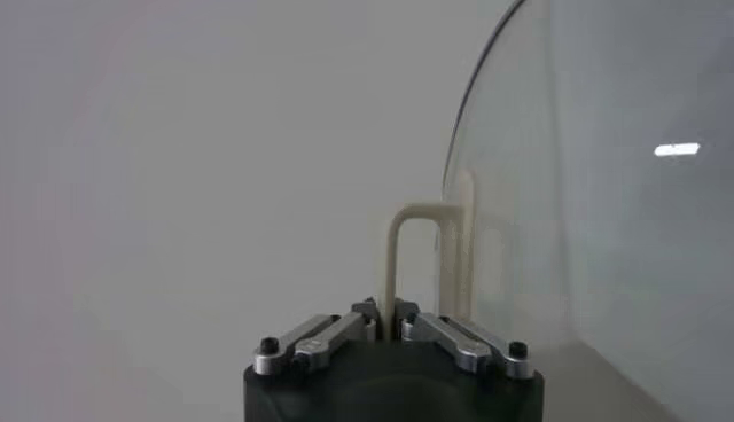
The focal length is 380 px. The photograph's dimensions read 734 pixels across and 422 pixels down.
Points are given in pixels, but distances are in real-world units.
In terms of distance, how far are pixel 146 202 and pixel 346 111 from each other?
0.313 m

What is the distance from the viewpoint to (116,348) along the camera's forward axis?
54.3cm

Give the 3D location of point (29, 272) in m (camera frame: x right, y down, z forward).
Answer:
(-0.491, 0.080, 0.545)

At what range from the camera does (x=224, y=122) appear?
52.6 centimetres

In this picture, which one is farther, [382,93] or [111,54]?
[111,54]

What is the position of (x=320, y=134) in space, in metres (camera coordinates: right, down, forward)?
(-0.063, -0.112, 0.514)

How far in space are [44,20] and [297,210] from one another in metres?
0.471

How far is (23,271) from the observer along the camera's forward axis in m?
0.545

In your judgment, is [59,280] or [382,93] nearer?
[382,93]

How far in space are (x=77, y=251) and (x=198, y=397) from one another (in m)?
0.274

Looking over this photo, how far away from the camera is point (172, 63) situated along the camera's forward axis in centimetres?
53.4

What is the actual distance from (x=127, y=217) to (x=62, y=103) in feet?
0.638

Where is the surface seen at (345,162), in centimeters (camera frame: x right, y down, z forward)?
(-2.9, -7.4, 51.2)

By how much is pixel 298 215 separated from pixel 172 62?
28.4cm

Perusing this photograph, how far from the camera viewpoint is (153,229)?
536 mm

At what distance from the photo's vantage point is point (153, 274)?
538mm

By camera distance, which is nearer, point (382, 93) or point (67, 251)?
point (382, 93)

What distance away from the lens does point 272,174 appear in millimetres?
520

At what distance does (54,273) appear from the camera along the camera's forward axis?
0.544m

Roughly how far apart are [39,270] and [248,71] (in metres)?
0.418

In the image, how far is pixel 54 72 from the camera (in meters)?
0.549
